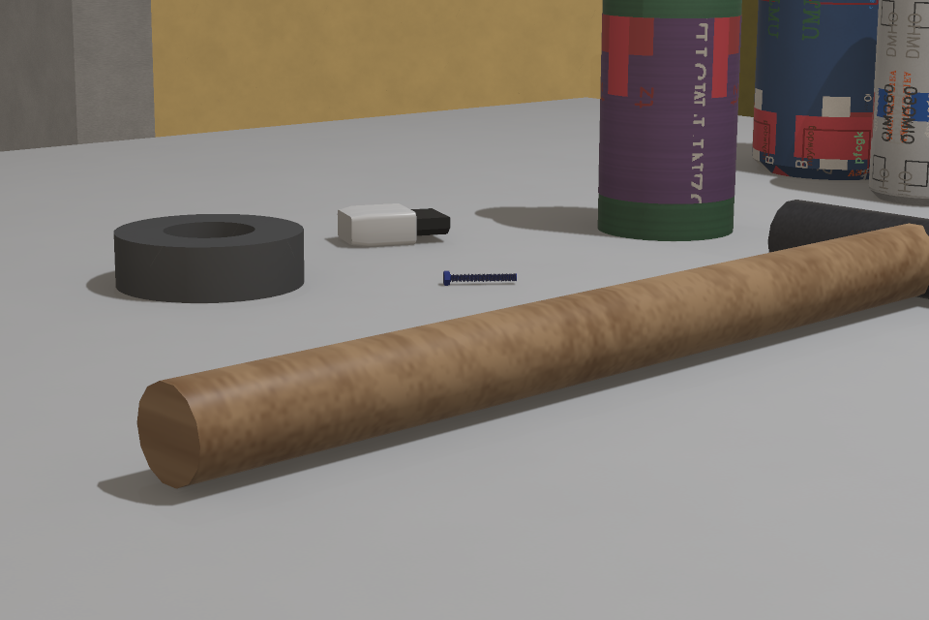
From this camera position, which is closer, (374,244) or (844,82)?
(374,244)

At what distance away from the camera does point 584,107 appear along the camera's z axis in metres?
1.185

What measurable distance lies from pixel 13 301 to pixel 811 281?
26.3 cm

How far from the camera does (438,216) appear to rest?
28.12 inches

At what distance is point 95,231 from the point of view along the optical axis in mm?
737

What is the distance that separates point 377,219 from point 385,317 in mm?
120

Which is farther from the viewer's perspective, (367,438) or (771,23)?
(771,23)

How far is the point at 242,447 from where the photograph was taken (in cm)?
41.3

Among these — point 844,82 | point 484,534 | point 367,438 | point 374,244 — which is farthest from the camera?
point 844,82

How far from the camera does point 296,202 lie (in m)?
0.807

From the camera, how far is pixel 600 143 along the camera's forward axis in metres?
0.737

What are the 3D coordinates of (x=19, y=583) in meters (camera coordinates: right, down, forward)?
(-0.088, 0.054, 0.359)

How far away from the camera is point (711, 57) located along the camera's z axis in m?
0.708

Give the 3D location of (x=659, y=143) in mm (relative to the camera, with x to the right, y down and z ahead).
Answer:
(77, -65, 713)

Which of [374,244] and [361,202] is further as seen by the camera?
[361,202]

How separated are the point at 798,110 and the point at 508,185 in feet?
0.479

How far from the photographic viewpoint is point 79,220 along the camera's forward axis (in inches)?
29.94

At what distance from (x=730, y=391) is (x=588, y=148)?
19.63 inches

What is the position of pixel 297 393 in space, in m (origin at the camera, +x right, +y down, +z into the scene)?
(-0.039, 0.020, 0.423)

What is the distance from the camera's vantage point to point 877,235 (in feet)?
1.951

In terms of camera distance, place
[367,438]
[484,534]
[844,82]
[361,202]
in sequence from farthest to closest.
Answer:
1. [844,82]
2. [361,202]
3. [367,438]
4. [484,534]

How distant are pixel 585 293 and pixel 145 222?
0.679ft

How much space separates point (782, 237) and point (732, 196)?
8.9 centimetres
